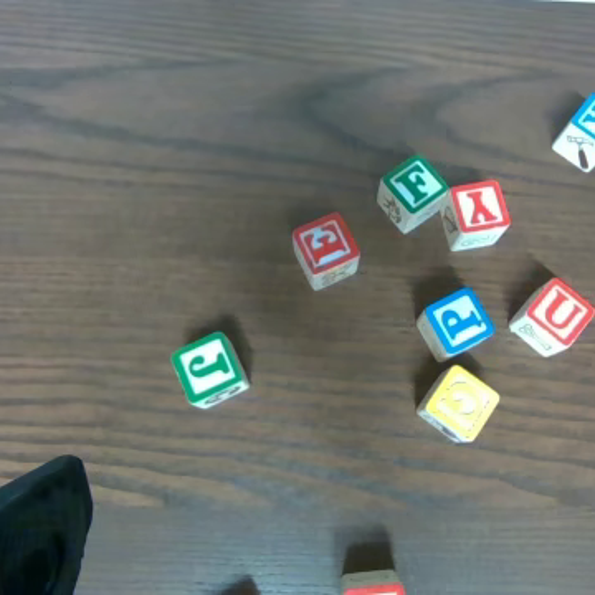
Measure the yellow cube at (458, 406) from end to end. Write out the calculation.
Real size ~ 3.4 cm
Opposite edges: (441, 430), (478, 379)
Size in the image = sqrt((478 - 441)**2 + (430 - 379)**2) = 63 px
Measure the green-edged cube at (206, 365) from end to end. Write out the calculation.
Real size ~ 3.5 cm
Opposite edges: (196, 343), (223, 401)
Size in the image = sqrt((223 - 196)**2 + (401 - 343)**2) = 64 px
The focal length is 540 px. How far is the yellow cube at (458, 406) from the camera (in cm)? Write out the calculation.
Depth = focal length * real size / size in the image = 540 * 3.4 / 63 = 29.1 cm
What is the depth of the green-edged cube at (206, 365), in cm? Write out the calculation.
Depth = focal length * real size / size in the image = 540 * 3.5 / 64 = 29.5 cm
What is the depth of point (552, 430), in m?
0.311
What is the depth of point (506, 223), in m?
0.312
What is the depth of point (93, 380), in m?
0.309
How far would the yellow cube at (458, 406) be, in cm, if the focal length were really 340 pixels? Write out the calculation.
Depth = focal length * real size / size in the image = 340 * 3.4 / 63 = 18.3 cm
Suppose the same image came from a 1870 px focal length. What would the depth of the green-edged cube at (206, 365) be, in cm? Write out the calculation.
Depth = focal length * real size / size in the image = 1870 * 3.5 / 64 = 102.3 cm
